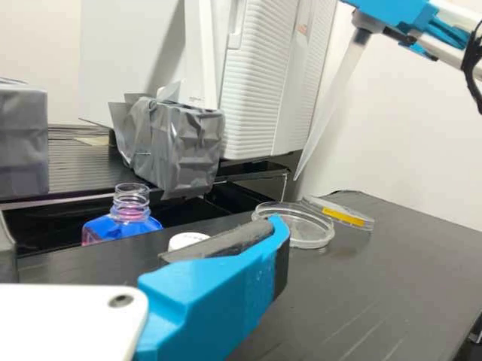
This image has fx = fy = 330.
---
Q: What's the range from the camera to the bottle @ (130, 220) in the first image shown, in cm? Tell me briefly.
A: Looks like 33.6 cm.
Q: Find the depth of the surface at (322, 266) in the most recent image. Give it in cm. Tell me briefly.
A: I'd estimate 31.7 cm.
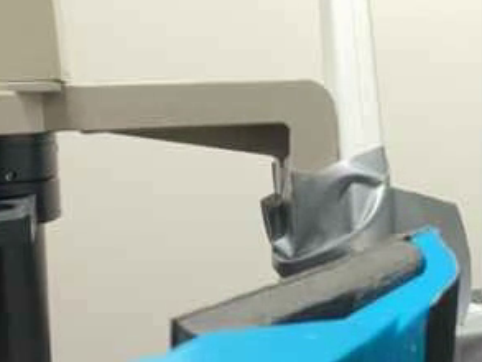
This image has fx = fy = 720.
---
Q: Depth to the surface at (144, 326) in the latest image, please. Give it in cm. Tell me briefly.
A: 112.2 cm or so.
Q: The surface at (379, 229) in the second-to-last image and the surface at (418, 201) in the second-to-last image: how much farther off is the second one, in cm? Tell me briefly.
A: Around 20.0 cm, I think.
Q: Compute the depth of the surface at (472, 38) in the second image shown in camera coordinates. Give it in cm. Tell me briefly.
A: I'd estimate 107.4 cm.
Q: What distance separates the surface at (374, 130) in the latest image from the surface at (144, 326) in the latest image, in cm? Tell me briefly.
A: I'd say 85.3 cm.
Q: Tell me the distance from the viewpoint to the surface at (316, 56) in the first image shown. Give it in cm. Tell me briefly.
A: Around 68.1 cm.
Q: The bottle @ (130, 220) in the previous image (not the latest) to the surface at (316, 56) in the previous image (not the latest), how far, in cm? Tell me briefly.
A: Somewhere around 52.7 cm.
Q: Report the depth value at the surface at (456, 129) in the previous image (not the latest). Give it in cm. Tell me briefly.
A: 60.3 cm from the camera.
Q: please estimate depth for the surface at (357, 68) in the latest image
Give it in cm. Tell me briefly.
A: About 33.7 cm.
